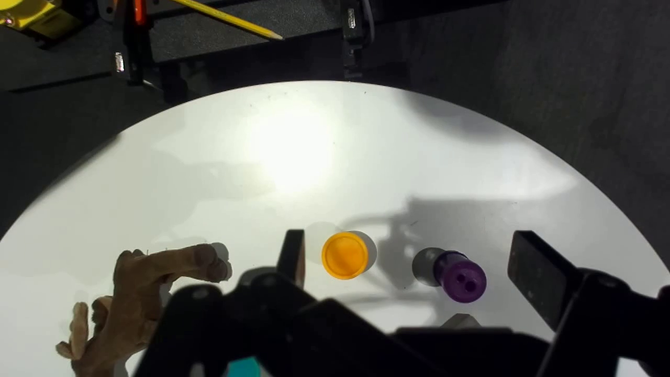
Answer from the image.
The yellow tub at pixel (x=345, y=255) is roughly 4.9 cm across.
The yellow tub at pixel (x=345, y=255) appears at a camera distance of 40.5 cm.
